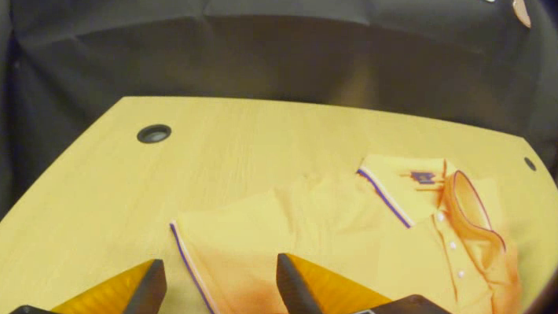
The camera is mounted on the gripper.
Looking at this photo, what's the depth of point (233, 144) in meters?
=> 0.370 m from the camera.
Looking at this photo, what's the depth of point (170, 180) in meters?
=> 0.290 m from the camera.
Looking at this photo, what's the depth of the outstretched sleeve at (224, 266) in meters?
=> 0.202 m from the camera.
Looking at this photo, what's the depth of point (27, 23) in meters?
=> 0.346 m from the camera.
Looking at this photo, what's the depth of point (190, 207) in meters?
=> 0.260 m from the camera.
